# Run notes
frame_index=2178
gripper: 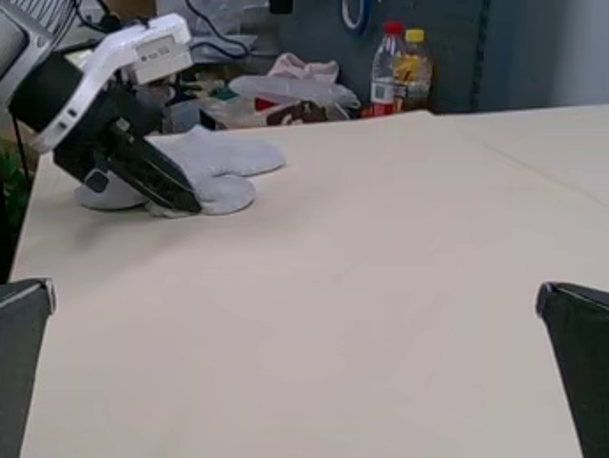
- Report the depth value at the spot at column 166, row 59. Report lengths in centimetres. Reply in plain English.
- About 41.8 cm from the camera.
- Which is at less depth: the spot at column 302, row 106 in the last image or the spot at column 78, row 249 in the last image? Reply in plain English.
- That would be the spot at column 78, row 249 in the last image.
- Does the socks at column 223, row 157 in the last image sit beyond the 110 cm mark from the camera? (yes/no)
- no
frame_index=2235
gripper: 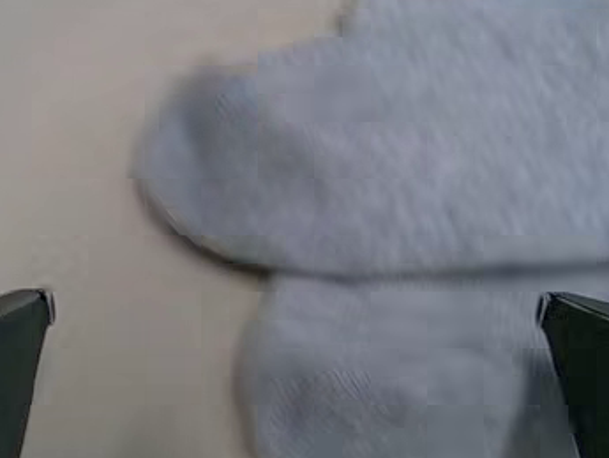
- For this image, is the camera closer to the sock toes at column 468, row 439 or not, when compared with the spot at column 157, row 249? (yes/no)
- yes
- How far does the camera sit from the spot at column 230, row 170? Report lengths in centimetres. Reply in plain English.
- Maybe 14.9 cm.
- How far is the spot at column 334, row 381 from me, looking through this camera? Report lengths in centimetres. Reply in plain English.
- Roughly 11.6 cm.
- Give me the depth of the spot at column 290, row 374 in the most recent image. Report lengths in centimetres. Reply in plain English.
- Maybe 11.8 cm.
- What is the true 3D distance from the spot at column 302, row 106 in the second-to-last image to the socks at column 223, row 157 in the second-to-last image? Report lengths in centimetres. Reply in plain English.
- They're about 86.6 cm apart.
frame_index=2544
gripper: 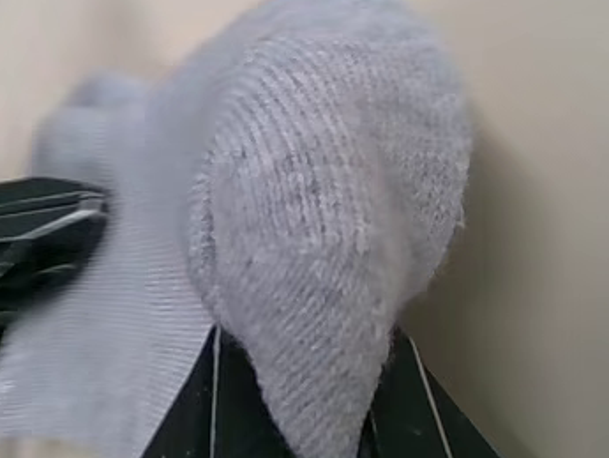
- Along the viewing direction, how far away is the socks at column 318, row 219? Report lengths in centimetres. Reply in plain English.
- I'd estimate 6.4 cm.
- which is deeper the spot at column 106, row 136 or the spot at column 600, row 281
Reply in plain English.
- That would be the spot at column 106, row 136.
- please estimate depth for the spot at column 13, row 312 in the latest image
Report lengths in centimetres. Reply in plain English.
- Roughly 19.4 cm.
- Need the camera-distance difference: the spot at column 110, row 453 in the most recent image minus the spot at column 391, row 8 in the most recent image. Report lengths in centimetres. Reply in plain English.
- 7.4 cm farther.
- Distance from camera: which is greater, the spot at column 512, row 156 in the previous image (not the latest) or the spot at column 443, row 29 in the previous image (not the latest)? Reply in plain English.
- The spot at column 443, row 29 in the previous image (not the latest) is farther.
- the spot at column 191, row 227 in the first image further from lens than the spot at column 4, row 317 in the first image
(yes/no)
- yes
